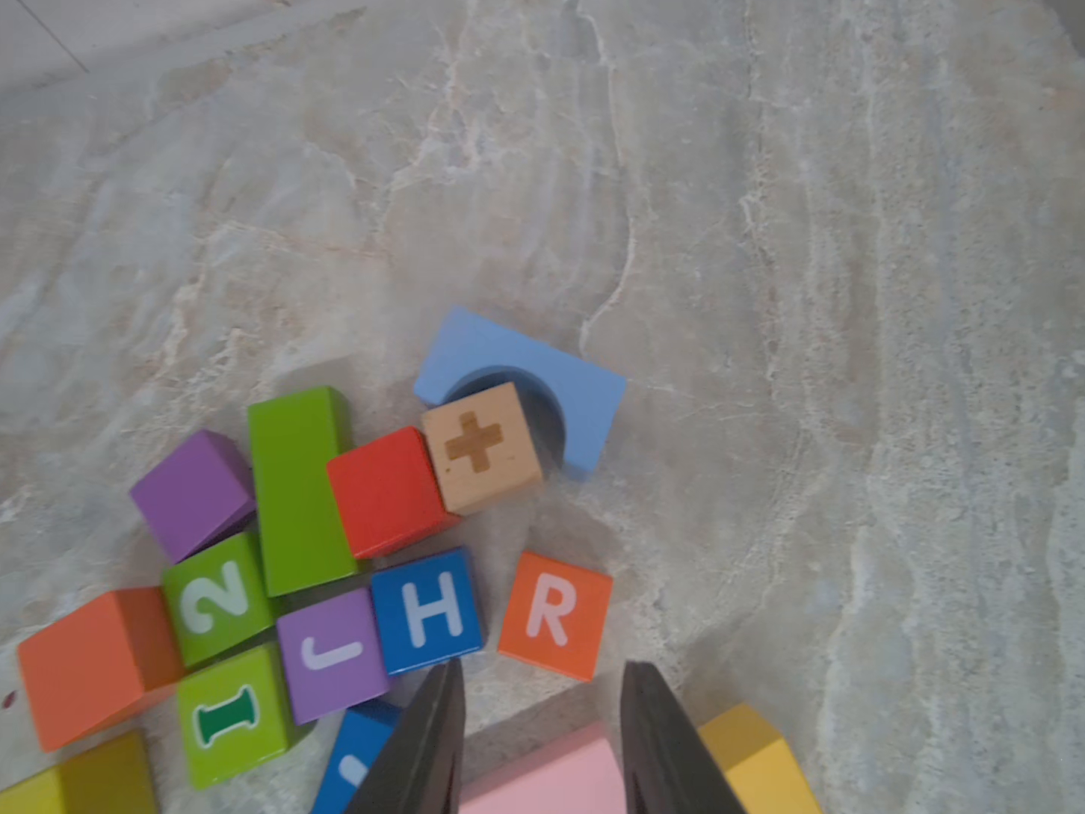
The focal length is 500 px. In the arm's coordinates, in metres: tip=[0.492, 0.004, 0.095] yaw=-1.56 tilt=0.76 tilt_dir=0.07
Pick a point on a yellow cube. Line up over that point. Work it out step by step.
Yellow cube: pixel (750, 751)
Where the gripper would land: (554, 642)
Offset right in the image ~ 0.054 m
Offset up in the image ~ -0.024 m
Image right, in the arm's axes = (cos(yaw), sin(yaw)) = (cos(-1.56), sin(-1.56)) = (0.011, -1.000)
Image up, in the arm's axes = (-sin(yaw), cos(yaw)) = (1.000, 0.011)
Move = offset right * image right + offset up * image up = 0.054 * (0.011, -1.000) + (-0.024) * (1.000, 0.011) = (-0.023, -0.054) m
Goal = tip + move = (0.492, 0.004) + (-0.023, -0.054) = (0.469, -0.050) m
Distance to move = sqrt((-0.023)**2 + (-0.054)**2) = 0.059 m
Lined up before moving (within 0.02 m)? 0.059 >= 0.02, so no
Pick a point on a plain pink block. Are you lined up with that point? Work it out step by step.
Plain pink block: pixel (566, 782)
Where the gripper would land: (554, 642)
Offset right in the image ~ 0.004 m
Offset up in the image ~ -0.035 m
Image right, in the arm's axes = (cos(yaw), sin(yaw)) = (cos(-1.56), sin(-1.56)) = (0.011, -1.000)
Image up, in the arm's axes = (-sin(yaw), cos(yaw)) = (1.000, 0.011)
Move = offset right * image right + offset up * image up = 0.004 * (0.011, -1.000) + (-0.035) * (1.000, 0.011) = (-0.035, -0.004) m
Goal = tip + move = (0.492, 0.004) + (-0.035, -0.004) = (0.457, 0.000) m
Distance to move = sqrt((-0.035)**2 + (-0.004)**2) = 0.035 m
Lined up (within 0.02 m)? 0.035 >= 0.02, so no
